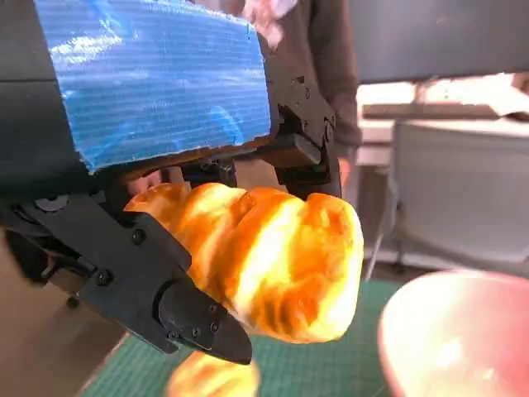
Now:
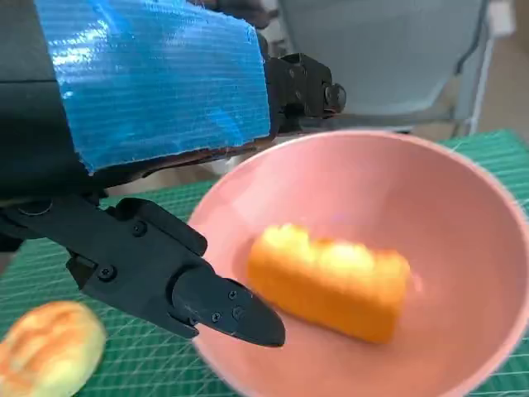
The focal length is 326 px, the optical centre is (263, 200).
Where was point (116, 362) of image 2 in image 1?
out of view
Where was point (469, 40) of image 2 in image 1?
out of view
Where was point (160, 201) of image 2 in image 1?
hidden
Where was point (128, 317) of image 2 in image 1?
[269, 372]
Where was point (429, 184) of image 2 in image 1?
out of view
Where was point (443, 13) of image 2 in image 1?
out of view
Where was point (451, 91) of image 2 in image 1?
out of view
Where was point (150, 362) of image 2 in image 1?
out of view
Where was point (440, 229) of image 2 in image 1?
out of view
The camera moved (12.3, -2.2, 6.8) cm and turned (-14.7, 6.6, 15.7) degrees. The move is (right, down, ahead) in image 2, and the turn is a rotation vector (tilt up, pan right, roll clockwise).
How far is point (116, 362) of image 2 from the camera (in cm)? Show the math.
In image 1: out of view, so can't triangulate
Depth ≈ 26.1 cm
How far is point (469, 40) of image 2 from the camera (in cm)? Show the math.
In image 1: out of view, so can't triangulate
Depth ≈ 74.9 cm
